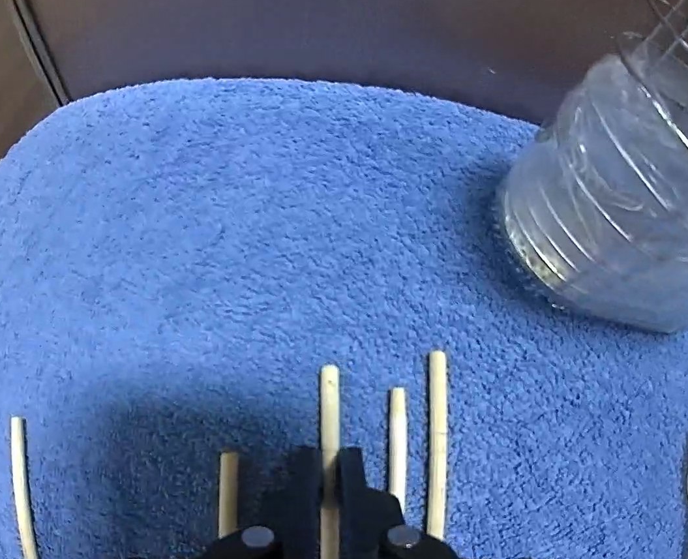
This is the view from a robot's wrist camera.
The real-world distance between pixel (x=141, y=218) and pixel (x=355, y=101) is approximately 11.4 centimeters.
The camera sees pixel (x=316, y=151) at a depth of 16.8 centimeters.
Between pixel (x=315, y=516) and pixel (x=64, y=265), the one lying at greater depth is pixel (x=64, y=265).
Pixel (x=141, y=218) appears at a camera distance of 14.5 centimeters.
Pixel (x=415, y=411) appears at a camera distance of 12.7 centimeters.
